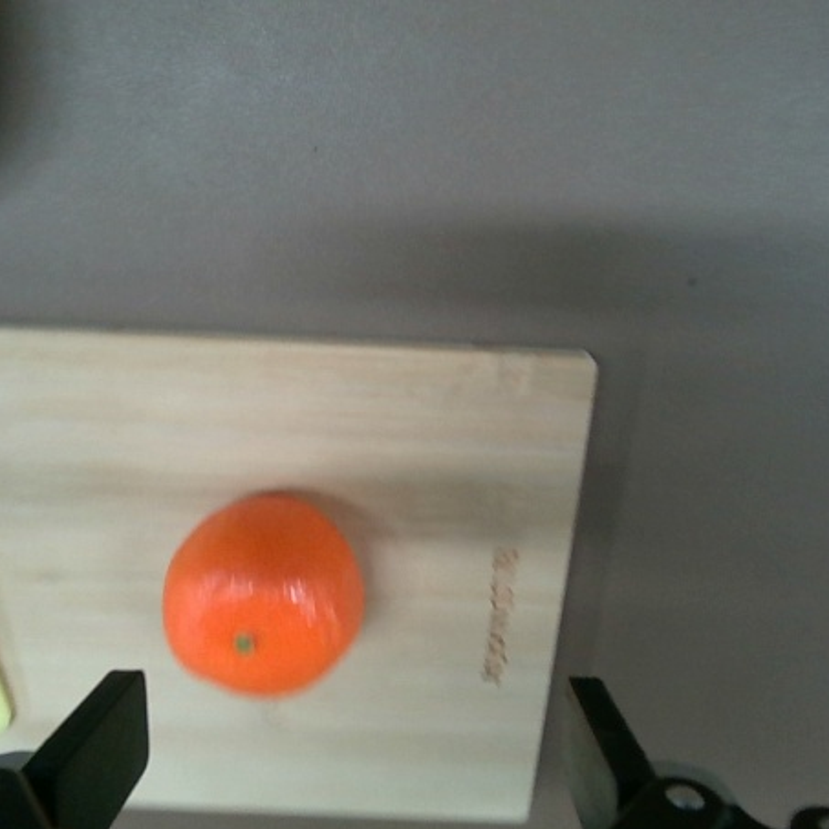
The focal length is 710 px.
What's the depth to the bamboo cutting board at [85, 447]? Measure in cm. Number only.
28.2

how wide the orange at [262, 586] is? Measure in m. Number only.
0.074

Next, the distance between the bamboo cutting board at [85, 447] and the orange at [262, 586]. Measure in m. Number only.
0.099

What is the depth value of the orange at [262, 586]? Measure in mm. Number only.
245

